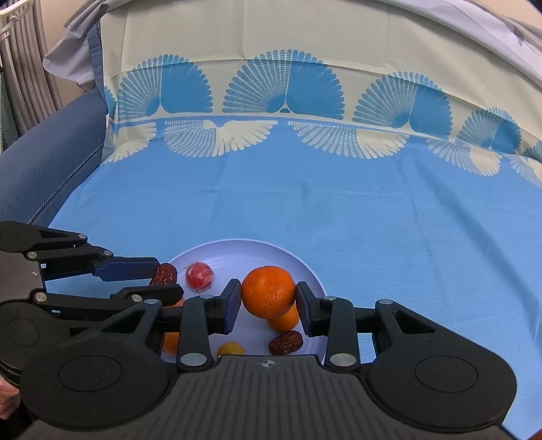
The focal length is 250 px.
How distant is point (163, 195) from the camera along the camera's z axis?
0.416 metres

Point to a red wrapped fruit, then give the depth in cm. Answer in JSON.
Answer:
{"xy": [200, 276], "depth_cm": 26.5}

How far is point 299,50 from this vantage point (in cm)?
46.1

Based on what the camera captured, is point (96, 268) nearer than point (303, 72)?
Yes

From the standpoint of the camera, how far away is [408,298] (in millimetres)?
255

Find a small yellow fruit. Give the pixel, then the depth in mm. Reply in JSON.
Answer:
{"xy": [230, 347], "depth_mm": 210}

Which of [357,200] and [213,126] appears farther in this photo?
[213,126]

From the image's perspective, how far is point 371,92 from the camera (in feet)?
1.632

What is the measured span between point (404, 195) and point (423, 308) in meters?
0.205

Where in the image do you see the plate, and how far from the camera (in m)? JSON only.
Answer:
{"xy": [237, 249], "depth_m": 0.300}

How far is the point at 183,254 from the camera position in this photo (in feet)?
0.947

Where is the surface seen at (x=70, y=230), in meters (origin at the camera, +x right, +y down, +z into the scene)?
(-0.368, 0.006, 0.363)

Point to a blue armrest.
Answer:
(51, 152)

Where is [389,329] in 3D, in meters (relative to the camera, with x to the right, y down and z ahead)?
(0.038, 0.032, 0.069)

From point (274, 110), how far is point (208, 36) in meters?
0.246

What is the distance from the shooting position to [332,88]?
19.92 inches

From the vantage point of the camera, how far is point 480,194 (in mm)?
369

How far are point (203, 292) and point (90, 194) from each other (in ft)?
1.200

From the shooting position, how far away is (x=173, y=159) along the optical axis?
0.496 metres

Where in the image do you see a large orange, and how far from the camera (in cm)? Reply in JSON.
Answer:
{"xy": [268, 292], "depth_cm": 13.4}

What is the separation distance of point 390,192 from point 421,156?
0.556 ft

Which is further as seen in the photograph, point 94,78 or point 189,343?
point 94,78
